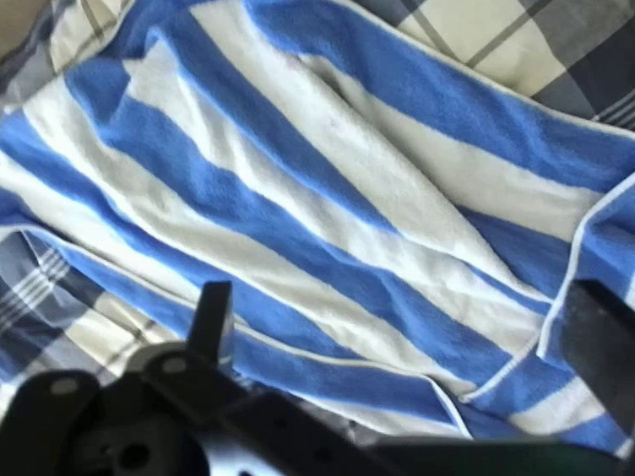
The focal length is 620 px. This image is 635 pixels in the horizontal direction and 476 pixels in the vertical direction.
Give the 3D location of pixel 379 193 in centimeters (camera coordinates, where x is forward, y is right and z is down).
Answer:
(67.0, 6.6, -4.8)

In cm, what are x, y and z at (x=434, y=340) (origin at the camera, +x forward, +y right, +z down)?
(78.1, 14.4, 12.7)

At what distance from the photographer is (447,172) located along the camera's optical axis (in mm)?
673

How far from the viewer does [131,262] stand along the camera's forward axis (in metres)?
0.774

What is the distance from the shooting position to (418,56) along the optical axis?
616mm

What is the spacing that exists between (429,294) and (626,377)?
62.8 centimetres

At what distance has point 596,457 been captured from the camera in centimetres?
9.6

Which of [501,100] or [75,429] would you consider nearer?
[75,429]

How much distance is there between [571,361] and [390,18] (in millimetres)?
519

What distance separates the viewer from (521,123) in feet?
2.089

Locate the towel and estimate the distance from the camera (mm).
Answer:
(280, 195), 672 mm

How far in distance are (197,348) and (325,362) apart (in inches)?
27.86

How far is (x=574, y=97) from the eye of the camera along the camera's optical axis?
638mm

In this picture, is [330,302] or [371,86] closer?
[371,86]

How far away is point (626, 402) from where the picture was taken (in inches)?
5.34

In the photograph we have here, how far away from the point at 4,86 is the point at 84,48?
5.75 inches

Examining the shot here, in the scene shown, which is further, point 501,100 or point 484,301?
point 484,301

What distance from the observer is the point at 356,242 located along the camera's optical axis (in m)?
0.703
